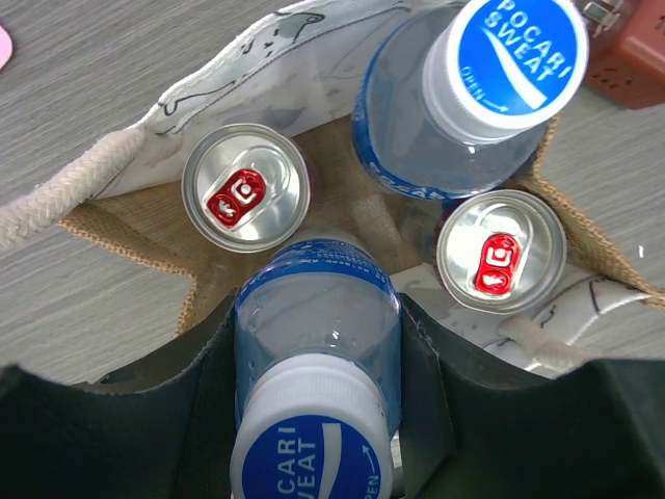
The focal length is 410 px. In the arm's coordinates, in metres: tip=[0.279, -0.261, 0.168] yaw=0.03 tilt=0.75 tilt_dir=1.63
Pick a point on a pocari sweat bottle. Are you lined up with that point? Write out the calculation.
Pocari sweat bottle: pixel (319, 324)
Where the gripper would land if lowered vertically: (324, 301)
Error right in the image ~ 0.000 m
Error up in the image ~ 0.004 m
Image right, in the arm's axes = (cos(yaw), sin(yaw)) = (cos(0.03), sin(0.03)) = (1.000, 0.030)
Image up, in the arm's axes = (-sin(yaw), cos(yaw)) = (-0.030, 1.000)
Move = error right * image right + error up * image up = 0.000 * (1.000, 0.030) + 0.004 * (-0.030, 1.000) = (0.000, 0.004) m
Target = tip + move = (0.279, -0.261) + (0.000, 0.004) = (0.279, -0.257) m
Distance to move = sqrt(0.000**2 + 0.004**2) = 0.004 m
Lined up (within 0.02 m)? 0.004 < 0.02, so yes
